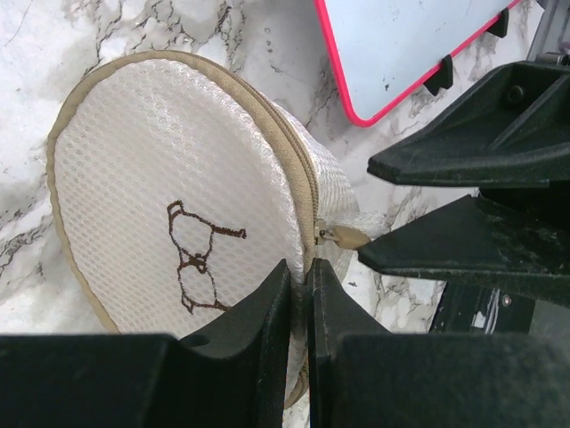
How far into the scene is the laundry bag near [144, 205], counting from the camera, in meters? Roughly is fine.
0.17 m.
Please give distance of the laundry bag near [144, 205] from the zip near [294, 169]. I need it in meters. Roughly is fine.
0.07 m.
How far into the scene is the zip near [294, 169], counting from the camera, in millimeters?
130 mm.
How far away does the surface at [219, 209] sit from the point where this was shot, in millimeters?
147 mm.
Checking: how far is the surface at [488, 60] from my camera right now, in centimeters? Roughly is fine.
46 cm.
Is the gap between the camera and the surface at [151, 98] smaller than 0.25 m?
Yes.
